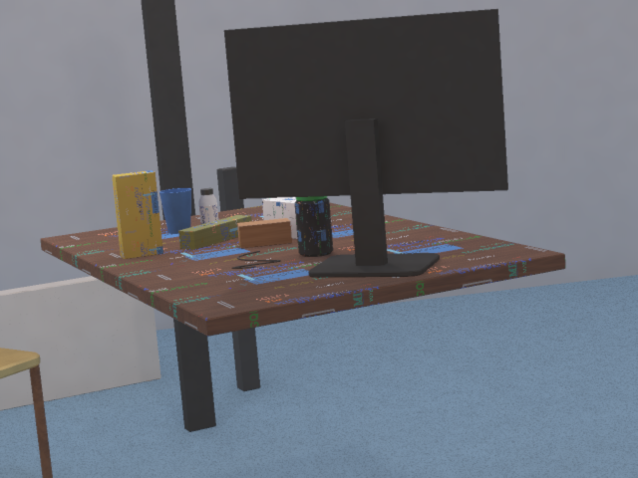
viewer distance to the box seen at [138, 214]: 9.2 ft
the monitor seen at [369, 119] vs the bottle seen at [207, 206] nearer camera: the monitor
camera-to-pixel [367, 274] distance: 7.9 ft
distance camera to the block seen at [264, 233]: 9.2 ft
